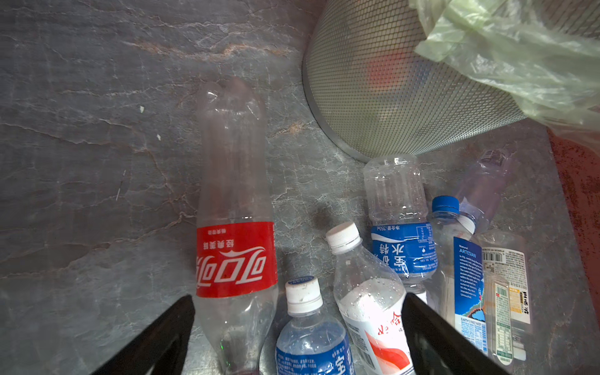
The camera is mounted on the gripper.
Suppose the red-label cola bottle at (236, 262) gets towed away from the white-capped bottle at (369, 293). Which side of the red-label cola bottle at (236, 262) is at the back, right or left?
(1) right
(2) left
1
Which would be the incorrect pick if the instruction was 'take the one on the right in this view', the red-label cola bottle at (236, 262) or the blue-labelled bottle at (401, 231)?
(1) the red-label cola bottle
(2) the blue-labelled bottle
1
